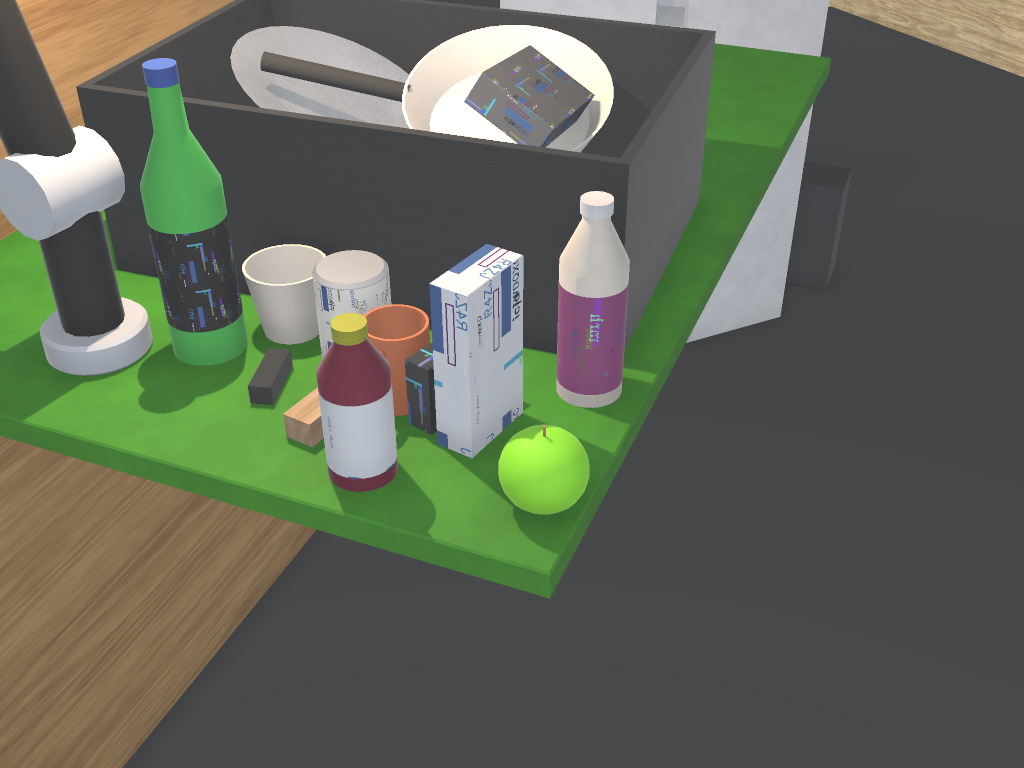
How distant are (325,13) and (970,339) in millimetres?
2068

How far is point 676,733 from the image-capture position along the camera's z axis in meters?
1.942

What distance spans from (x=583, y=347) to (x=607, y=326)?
0.102 ft

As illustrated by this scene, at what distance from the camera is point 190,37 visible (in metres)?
1.359

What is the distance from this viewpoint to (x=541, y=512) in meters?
0.956

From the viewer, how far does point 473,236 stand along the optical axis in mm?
1139

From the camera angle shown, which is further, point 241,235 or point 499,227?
point 241,235

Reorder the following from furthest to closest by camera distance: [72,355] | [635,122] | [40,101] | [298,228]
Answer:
1. [635,122]
2. [298,228]
3. [72,355]
4. [40,101]

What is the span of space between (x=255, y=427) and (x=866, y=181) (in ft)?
10.075

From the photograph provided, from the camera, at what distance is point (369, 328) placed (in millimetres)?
1094

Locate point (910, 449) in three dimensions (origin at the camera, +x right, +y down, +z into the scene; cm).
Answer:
(89.7, 14.7, 257.5)

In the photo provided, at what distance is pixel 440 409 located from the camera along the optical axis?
1032 mm

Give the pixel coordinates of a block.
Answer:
[270, 376]

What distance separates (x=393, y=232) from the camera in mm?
1169

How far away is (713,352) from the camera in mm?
2901

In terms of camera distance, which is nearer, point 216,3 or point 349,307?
point 349,307

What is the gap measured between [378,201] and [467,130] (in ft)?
0.712

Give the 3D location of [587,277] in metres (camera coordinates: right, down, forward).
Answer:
(0.068, -0.095, 1.024)
